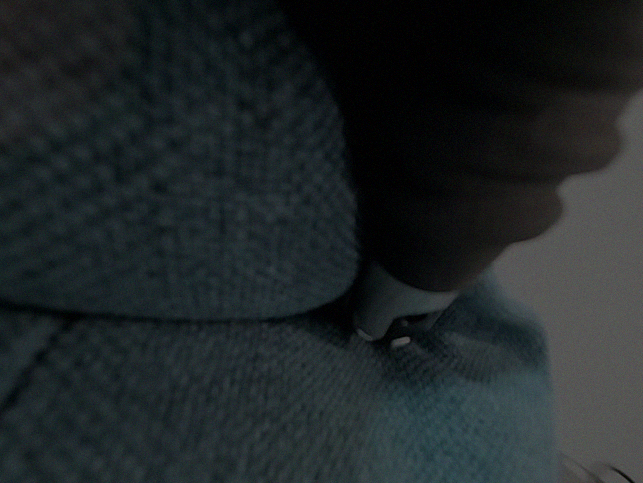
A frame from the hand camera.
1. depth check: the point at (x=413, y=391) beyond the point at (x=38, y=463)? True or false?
True.
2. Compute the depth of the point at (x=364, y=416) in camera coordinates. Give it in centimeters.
Approximately 7.5cm.
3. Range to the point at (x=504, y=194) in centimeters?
Approximately 6.0cm.
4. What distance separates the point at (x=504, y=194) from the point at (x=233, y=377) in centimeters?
Approximately 6.0cm.
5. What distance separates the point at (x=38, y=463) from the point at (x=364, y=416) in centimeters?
Approximately 5.6cm.
